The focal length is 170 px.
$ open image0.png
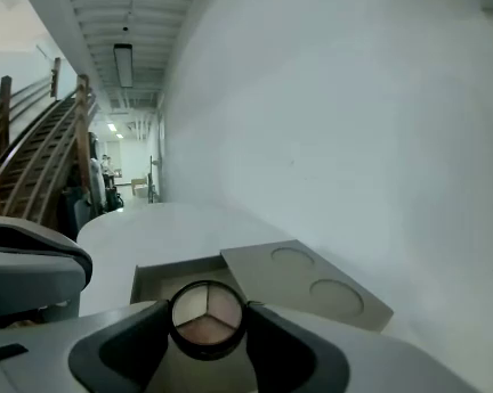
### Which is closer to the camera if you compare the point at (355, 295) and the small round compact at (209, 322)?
small round compact at (209, 322)

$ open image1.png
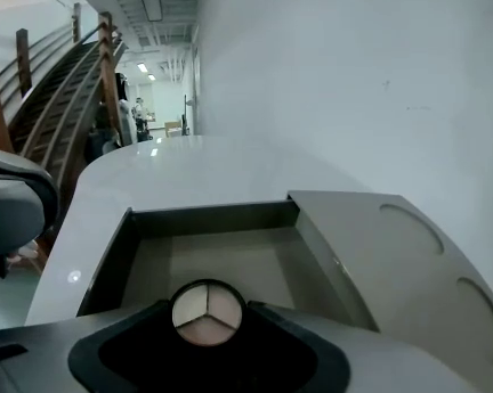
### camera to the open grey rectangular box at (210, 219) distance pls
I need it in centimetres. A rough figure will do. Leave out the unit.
17

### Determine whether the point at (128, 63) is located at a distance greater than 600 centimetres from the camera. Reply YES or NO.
NO

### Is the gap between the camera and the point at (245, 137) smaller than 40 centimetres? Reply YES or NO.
NO

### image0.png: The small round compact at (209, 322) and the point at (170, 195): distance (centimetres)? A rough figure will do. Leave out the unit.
252

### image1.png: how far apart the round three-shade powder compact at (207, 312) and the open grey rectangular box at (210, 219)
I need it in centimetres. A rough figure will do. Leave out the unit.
10

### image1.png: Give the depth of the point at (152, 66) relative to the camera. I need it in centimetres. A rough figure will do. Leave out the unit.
313

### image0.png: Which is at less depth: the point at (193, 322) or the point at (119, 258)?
point at (193, 322)

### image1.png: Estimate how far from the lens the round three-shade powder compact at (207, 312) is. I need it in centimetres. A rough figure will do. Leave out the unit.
9

